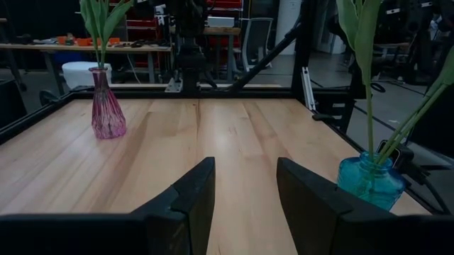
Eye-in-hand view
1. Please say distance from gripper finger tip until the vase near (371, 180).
19.6cm
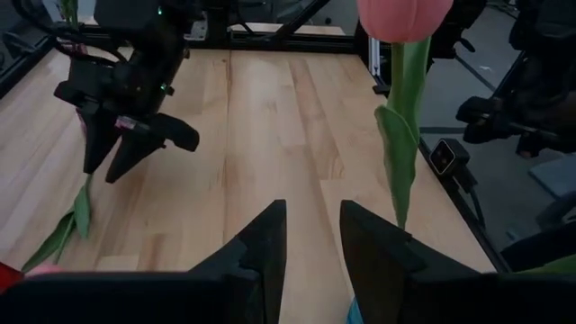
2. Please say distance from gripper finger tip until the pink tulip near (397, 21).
7.4cm
